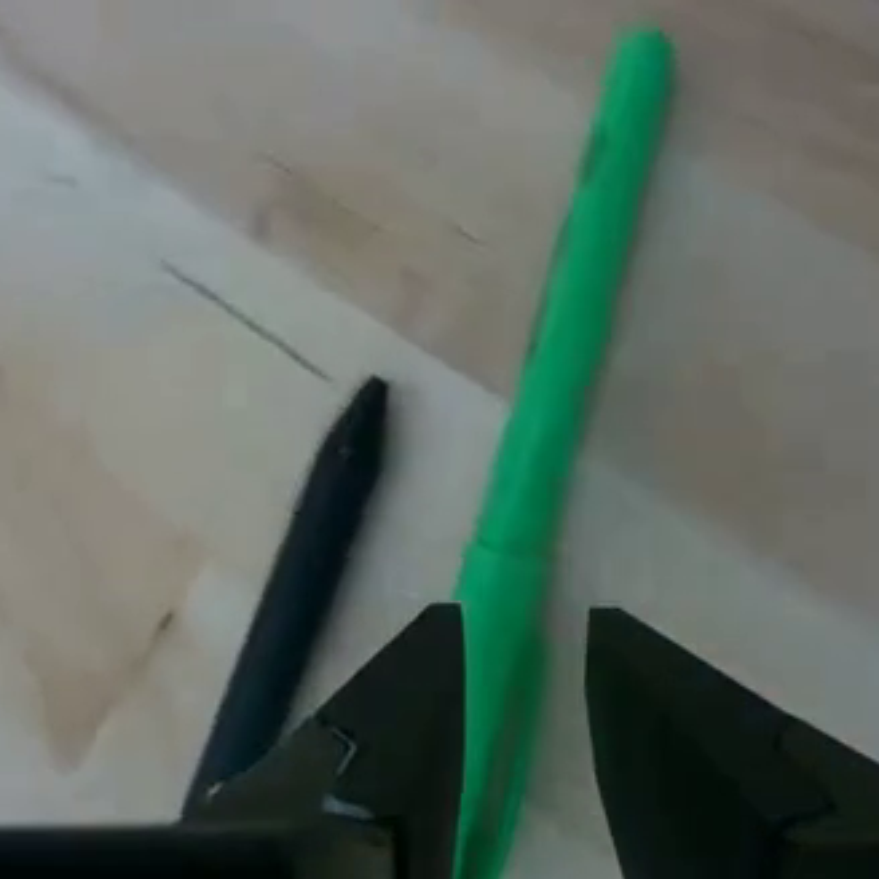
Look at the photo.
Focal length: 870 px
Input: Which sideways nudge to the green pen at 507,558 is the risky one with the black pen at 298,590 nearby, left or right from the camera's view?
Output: left
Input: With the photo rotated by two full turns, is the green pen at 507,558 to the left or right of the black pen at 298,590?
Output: right
